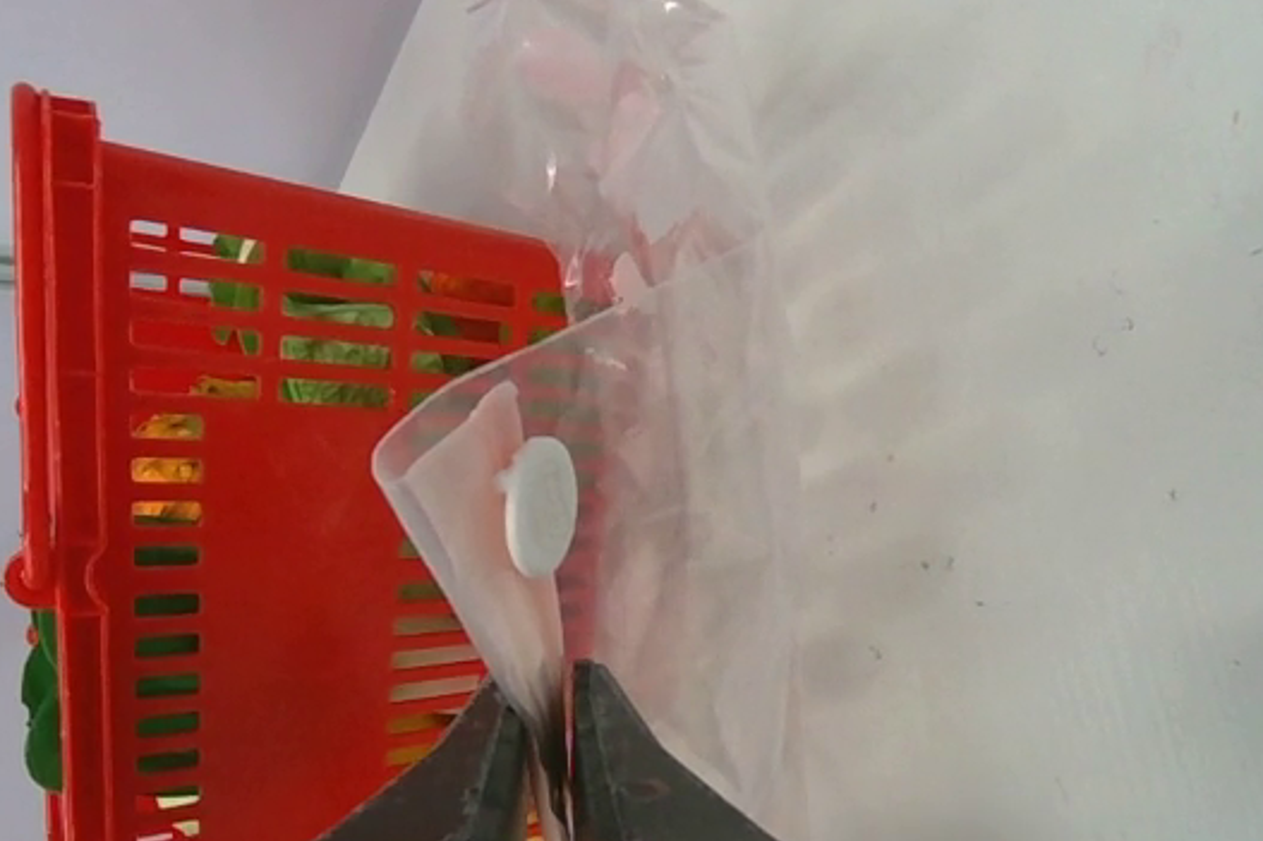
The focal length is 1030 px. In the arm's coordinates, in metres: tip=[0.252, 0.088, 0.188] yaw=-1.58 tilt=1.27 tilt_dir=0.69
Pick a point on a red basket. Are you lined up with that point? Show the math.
Red basket: pixel (240, 727)
Going straight down, the gripper lands at: (1240, 610)
Offset right in the picture ≈ -0.268 m
Offset up in the picture ≈ -0.064 m
Picture right, in the arm's axes = (cos(yaw), sin(yaw)) = (cos(-1.58), sin(-1.58)) = (-0.009, -1.000)
Picture up, in the arm's axes = (-sin(yaw), cos(yaw)) = (1.000, -0.009)
Move = offset right * picture right + offset up * picture up = -0.268 * (-0.009, -1.000) + (-0.064) * (1.000, -0.009) = (-0.062, 0.269) m
Goal = tip + move = (0.252, 0.088) + (-0.062, 0.269) = (0.190, 0.357) m
Distance to move = sqrt((-0.062)^2 + 0.269^2) = 0.276 m
Lined up (within 0.02 m)? 0.276 >= 0.02, so no
